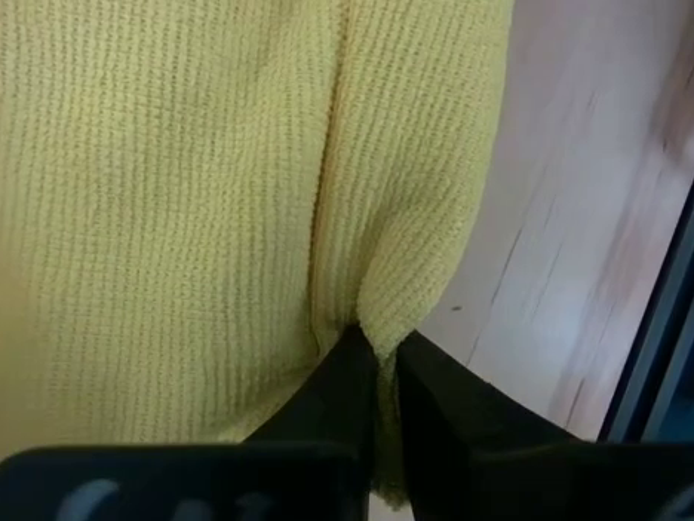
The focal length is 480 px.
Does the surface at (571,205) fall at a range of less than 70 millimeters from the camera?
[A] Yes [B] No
[B]
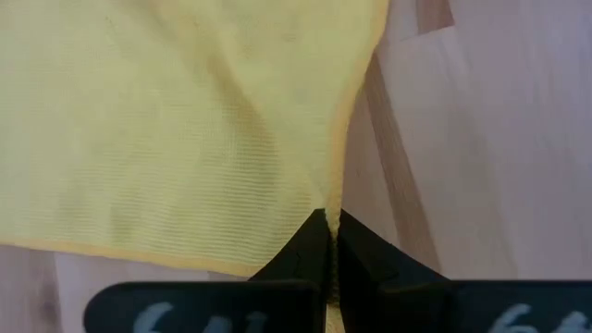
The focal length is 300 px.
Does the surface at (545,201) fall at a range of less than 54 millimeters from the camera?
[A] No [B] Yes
[A]
